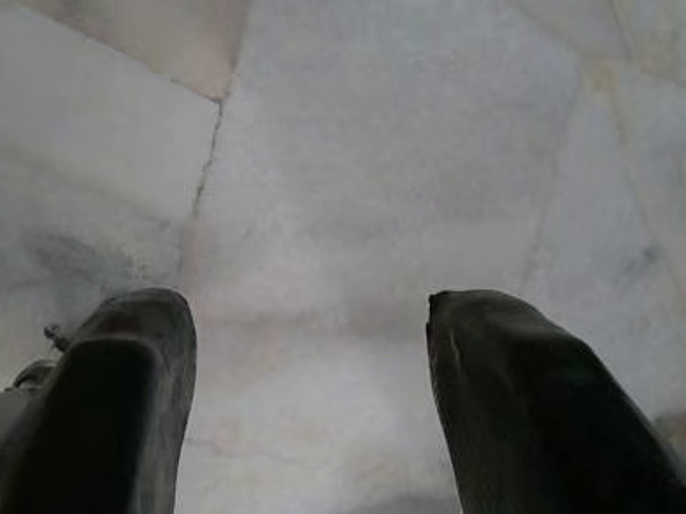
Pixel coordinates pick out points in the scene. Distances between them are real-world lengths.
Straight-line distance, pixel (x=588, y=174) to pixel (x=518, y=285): 128mm.
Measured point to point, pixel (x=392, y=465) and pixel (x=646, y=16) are 500mm apart.
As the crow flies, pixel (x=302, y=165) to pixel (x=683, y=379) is 445mm.
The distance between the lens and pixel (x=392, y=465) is 690mm.
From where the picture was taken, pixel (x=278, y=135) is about 648mm away.
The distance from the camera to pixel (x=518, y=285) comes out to 704mm.
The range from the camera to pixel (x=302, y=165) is 655mm.
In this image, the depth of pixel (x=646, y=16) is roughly 717mm.
